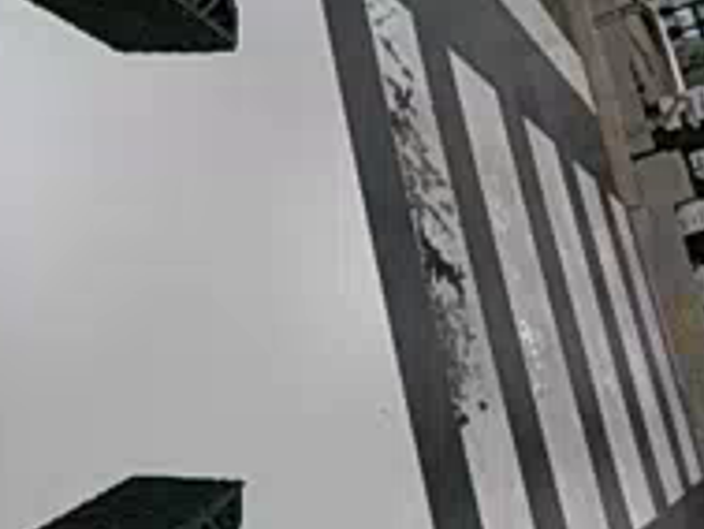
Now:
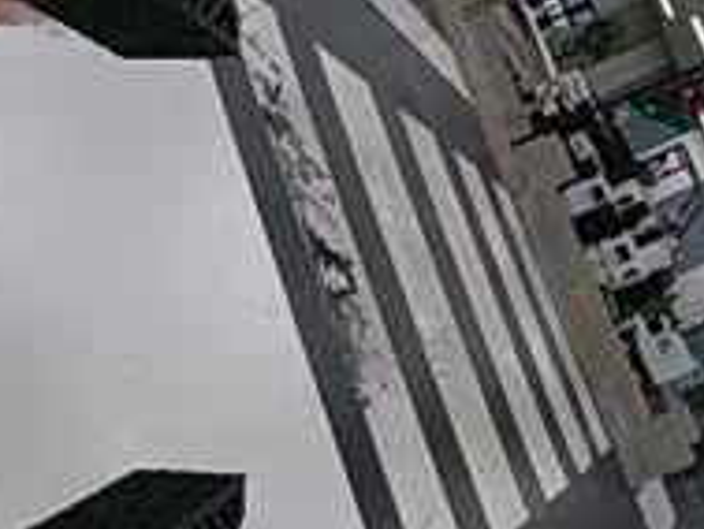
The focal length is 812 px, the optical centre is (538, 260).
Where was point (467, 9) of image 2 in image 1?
[600, 17]
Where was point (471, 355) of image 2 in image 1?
[571, 376]
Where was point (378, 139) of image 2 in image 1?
[499, 147]
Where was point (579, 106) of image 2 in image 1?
[703, 122]
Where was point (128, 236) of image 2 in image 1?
[240, 339]
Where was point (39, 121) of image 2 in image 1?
[156, 209]
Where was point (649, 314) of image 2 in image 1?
out of view
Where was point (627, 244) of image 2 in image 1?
out of view
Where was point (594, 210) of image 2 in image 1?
out of view
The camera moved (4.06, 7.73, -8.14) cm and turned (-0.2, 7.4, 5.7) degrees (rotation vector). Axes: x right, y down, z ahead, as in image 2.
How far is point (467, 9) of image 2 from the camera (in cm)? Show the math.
Same point in image 1: (600, 17)
Lens distortion: small
Corrected for the turn = (600, 17) rotated by (0.2, -7.4, -5.7) degrees = (471, 14)
Disparity in y = 14 - 9 = 5 px, too small to triangulate
Estimated depth ≈ 730.7 cm
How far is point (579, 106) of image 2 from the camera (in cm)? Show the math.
Same point in image 1: (703, 122)
Lens distortion: small
Corrected for the turn = (703, 122) rotated by (0.2, -7.4, -5.7) degrees = (582, 111)
Disparity in y = 111 - 106 = 5 px, too small to triangulate
Estimated depth ≈ 942.9 cm
